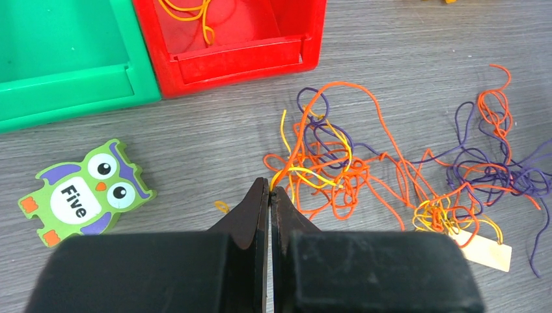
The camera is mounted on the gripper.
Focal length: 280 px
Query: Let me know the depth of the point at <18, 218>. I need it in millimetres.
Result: 187mm
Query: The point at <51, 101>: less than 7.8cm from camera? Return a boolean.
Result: false
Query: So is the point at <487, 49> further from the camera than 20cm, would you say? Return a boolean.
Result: true
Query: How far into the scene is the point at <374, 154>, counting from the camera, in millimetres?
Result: 260mm
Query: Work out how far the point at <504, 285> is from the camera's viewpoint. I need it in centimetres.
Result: 27.8cm
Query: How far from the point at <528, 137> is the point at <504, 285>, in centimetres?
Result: 16.3cm
